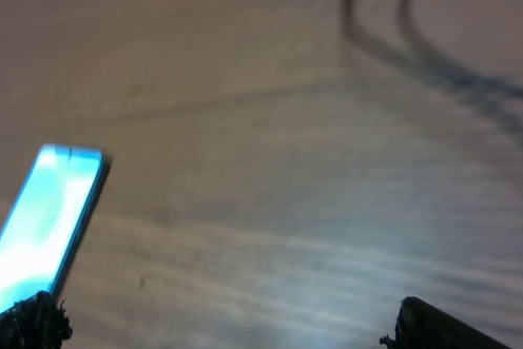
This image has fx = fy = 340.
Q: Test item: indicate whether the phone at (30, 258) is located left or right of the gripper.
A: left
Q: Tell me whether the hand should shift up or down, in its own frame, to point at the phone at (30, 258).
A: down
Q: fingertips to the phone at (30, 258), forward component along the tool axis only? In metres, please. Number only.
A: 0.136
